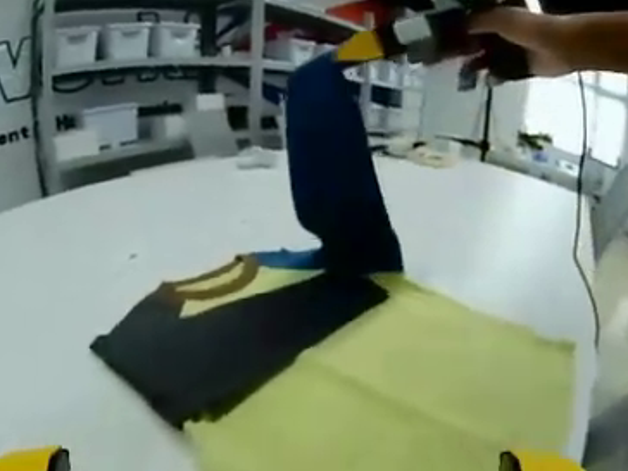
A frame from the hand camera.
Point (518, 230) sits 748 mm from the camera.
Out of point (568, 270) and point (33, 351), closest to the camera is point (33, 351).
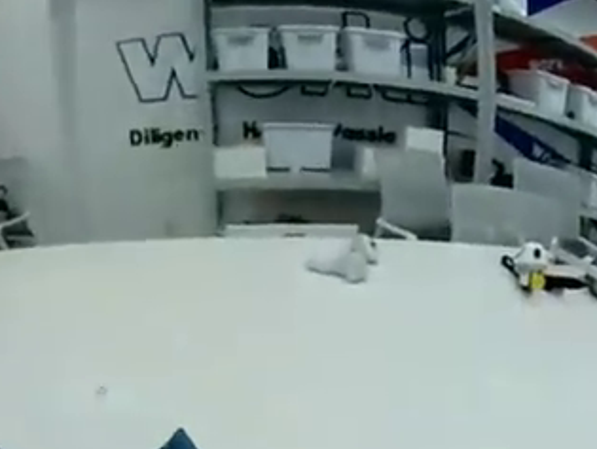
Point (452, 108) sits 2574 mm from the camera.
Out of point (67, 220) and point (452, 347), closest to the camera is point (452, 347).
